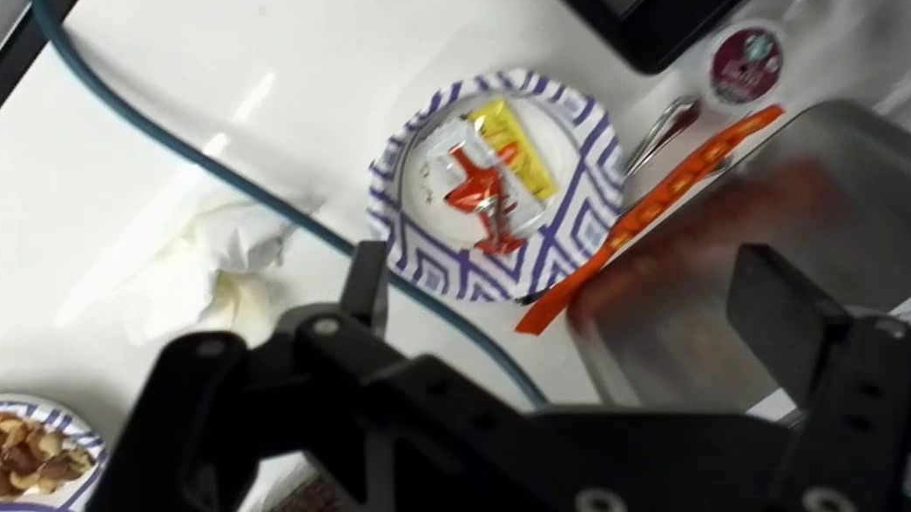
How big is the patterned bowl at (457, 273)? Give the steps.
Actual size: about 14.9 cm
Opposite edges: (370, 189), (623, 181)
Size in the image = sqrt((623 - 370)^2 + (189 - 181)^2) = 253 px
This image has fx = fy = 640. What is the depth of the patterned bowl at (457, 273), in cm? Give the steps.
Depth = focal length * actual size / size in the image = 640 * 14.9 / 253 = 37.7 cm
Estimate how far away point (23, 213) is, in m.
0.376
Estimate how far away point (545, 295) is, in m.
0.449
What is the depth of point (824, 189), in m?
0.360
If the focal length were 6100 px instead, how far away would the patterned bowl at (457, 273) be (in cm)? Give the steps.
Depth = focal length * actual size / size in the image = 6100 * 14.9 / 253 = 359.2 cm
